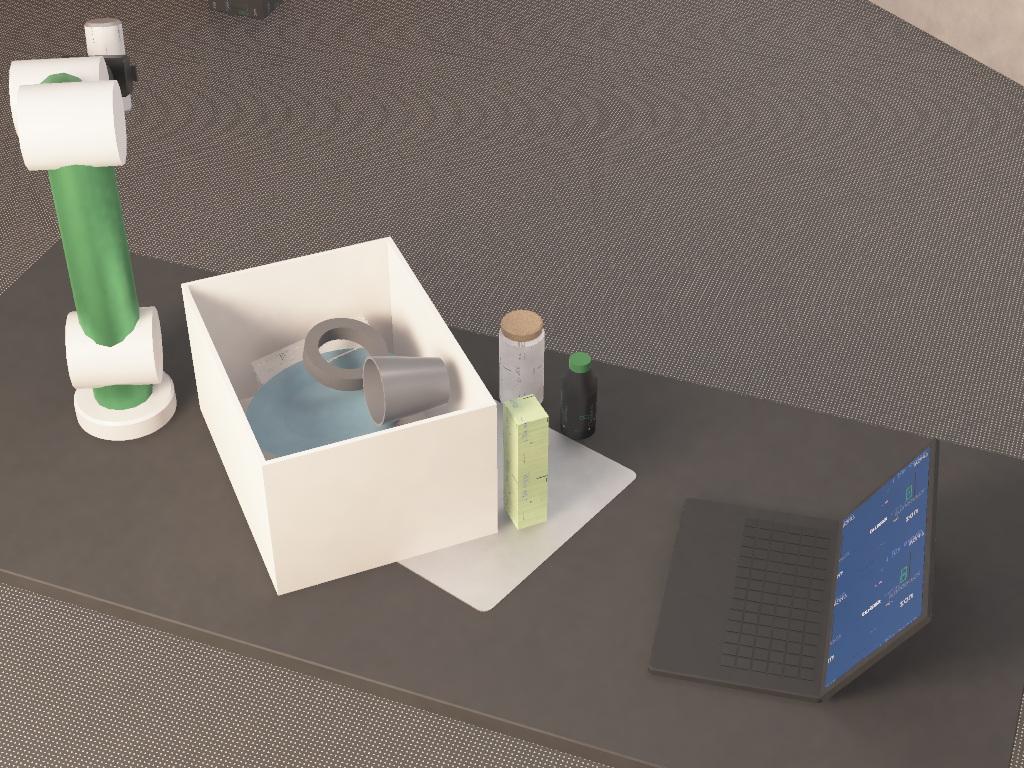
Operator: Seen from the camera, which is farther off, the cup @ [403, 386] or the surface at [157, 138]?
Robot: surface at [157, 138]
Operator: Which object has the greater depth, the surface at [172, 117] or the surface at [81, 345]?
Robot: surface at [172, 117]
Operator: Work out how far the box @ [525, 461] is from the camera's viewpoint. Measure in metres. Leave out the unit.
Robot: 2.13
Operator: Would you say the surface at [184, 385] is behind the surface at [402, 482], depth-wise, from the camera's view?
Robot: yes
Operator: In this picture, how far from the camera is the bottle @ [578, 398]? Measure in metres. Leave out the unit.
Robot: 2.30
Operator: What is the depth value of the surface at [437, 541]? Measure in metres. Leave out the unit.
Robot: 2.16
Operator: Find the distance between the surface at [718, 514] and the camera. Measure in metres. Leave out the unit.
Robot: 2.21
